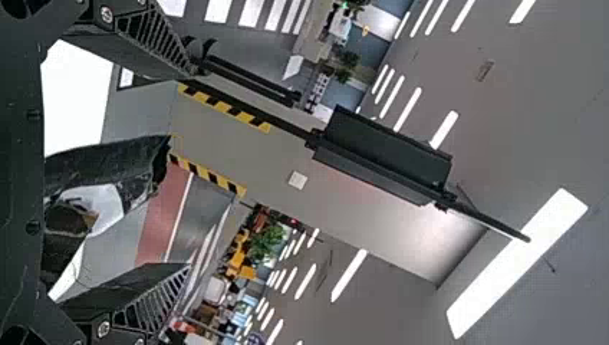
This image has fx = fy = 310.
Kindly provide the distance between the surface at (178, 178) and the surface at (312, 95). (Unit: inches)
411.6 in

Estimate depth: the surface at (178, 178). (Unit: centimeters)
341.0 cm

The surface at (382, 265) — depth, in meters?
4.137 m

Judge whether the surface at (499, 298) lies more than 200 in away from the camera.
no

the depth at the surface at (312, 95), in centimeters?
1319.1 cm

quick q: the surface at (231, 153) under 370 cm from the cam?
yes

